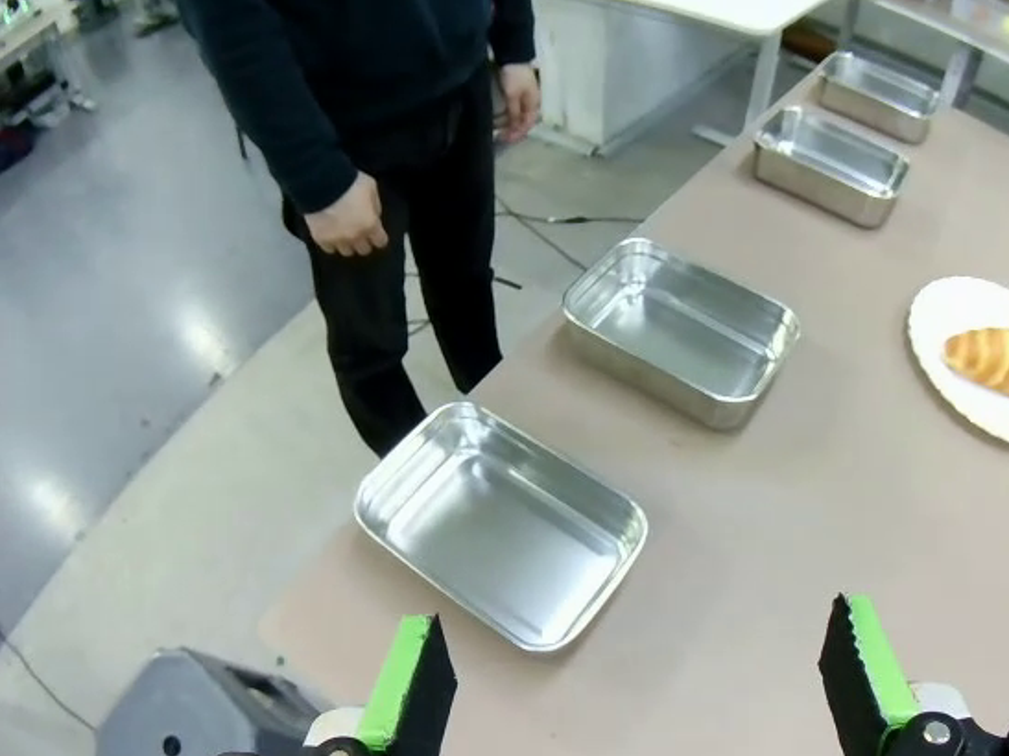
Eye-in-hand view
distance from camera to the container near column 683, row 334?
a: 0.615 metres
b: 0.871 metres
a
Compute the real length of the container near column 683, row 334.
a: 0.190 metres
b: 0.320 metres
a
Q: distance between the white plate near column 952, row 307 and the container near column 683, row 334?
a: 0.569 metres
b: 0.304 metres
b
